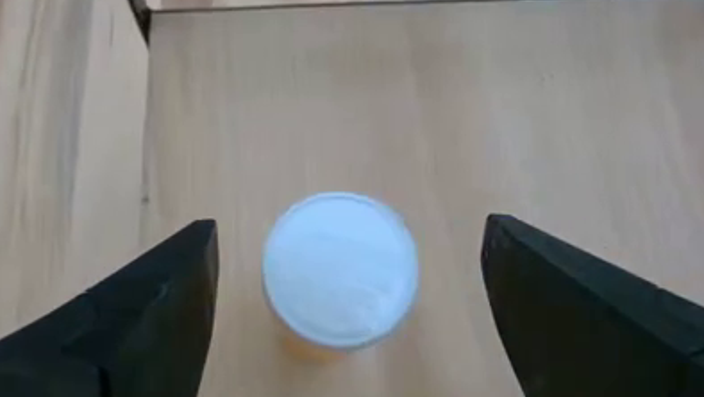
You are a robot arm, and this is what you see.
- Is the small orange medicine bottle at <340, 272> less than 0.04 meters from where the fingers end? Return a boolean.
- true
